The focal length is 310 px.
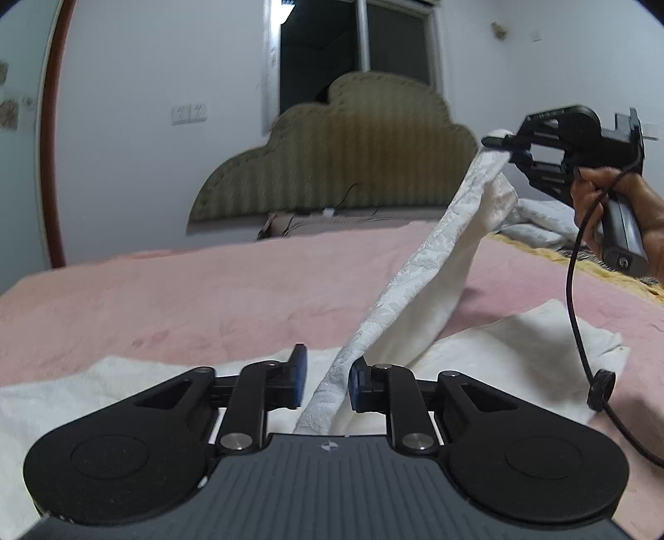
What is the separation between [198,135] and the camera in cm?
126.2

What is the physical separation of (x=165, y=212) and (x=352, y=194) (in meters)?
0.95

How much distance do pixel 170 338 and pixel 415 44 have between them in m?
2.09

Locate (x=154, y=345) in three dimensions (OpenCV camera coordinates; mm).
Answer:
(-189, 71, 294)

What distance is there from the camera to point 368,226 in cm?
122.1

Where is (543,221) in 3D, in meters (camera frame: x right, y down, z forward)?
(0.721, -0.198, 0.834)

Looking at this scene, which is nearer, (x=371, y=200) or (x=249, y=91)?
(x=249, y=91)

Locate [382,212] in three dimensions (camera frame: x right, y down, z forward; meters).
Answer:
(0.284, -0.354, 1.566)

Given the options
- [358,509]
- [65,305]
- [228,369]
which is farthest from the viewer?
[65,305]

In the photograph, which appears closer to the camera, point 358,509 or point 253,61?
point 358,509

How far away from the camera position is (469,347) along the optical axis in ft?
0.92

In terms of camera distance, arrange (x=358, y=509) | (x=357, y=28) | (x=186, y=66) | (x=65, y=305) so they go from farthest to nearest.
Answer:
(x=357, y=28), (x=186, y=66), (x=65, y=305), (x=358, y=509)

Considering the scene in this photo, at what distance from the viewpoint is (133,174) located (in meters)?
1.20

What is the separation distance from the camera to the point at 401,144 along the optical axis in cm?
157.1

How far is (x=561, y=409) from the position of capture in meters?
0.19

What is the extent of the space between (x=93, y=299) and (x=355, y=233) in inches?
24.35

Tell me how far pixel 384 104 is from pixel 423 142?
32.6 centimetres

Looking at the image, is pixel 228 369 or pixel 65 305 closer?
pixel 228 369

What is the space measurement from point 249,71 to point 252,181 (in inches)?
23.51

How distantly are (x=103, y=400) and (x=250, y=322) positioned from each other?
0.20 m

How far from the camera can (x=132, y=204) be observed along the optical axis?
124.0 centimetres

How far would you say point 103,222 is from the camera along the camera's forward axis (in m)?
1.21

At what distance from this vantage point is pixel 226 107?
1271 millimetres
